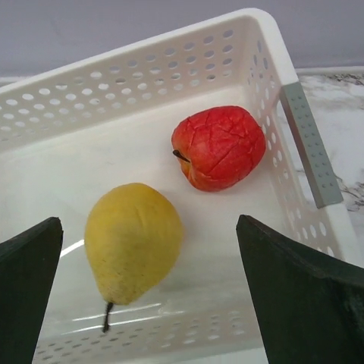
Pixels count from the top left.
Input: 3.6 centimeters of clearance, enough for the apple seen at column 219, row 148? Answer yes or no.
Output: no
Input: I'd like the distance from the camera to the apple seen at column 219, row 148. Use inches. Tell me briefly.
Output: The apple seen at column 219, row 148 sits 8.3 inches from the camera.
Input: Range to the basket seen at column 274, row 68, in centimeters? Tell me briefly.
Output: Along the camera's viewing axis, the basket seen at column 274, row 68 is 19.3 centimeters out.
